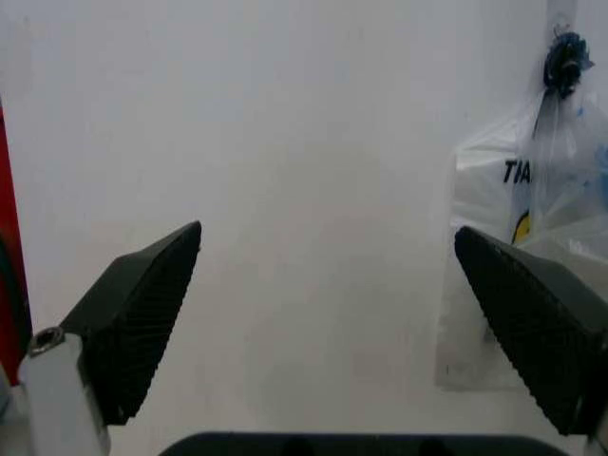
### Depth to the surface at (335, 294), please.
About 48.3 centimetres.

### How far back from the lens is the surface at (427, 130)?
About 45.4 centimetres.

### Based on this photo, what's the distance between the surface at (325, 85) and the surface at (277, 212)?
About 15.4 centimetres.

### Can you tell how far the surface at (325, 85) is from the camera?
About 44.2 centimetres.

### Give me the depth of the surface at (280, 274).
About 47.7 centimetres.

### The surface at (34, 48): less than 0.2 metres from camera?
Nope.

